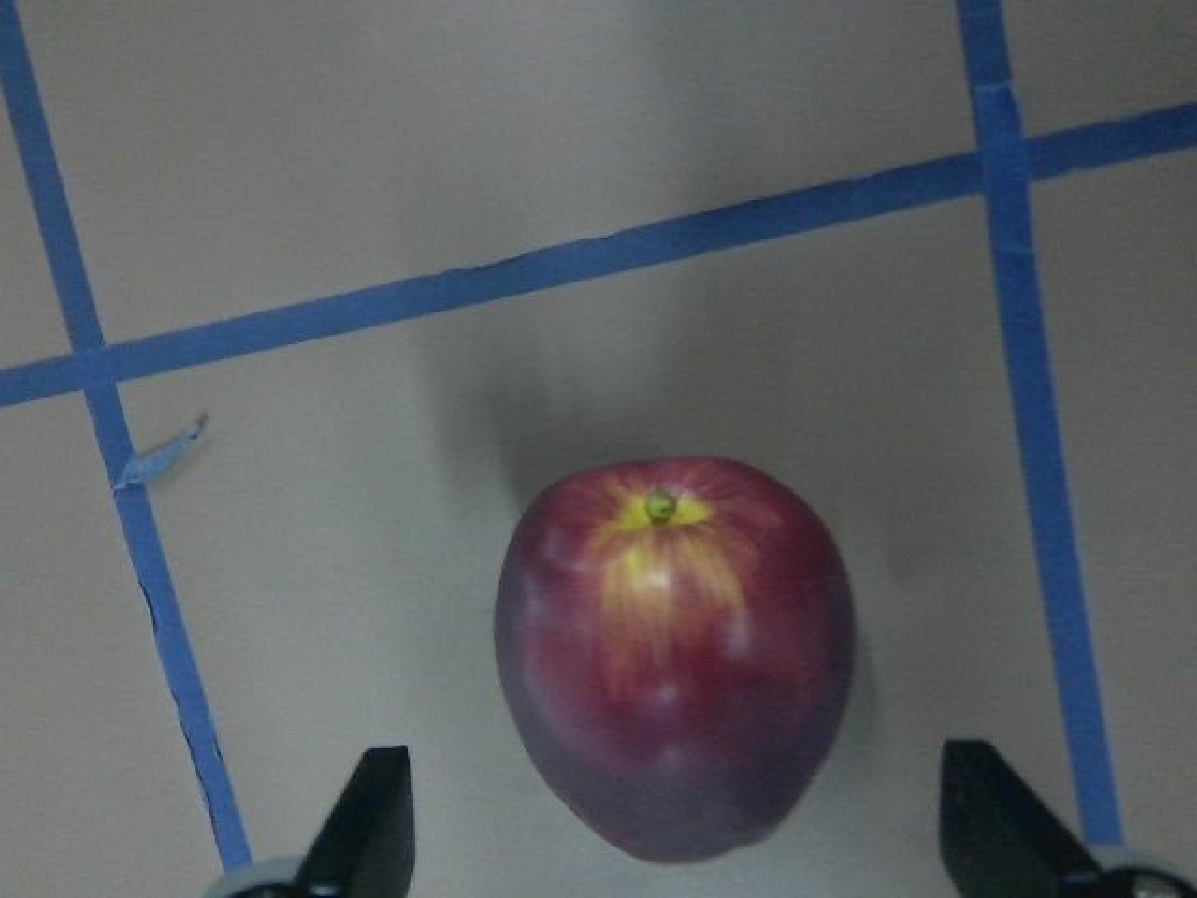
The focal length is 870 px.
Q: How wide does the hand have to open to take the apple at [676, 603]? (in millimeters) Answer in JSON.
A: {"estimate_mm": 78}
